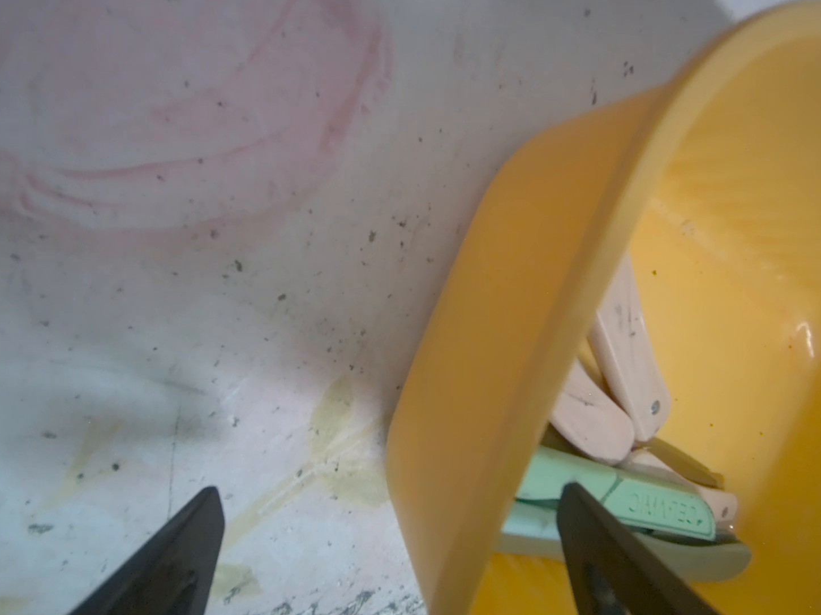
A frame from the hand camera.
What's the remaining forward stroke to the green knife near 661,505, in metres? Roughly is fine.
0.04
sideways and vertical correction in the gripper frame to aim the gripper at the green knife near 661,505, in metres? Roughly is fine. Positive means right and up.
(0.11, -0.05)
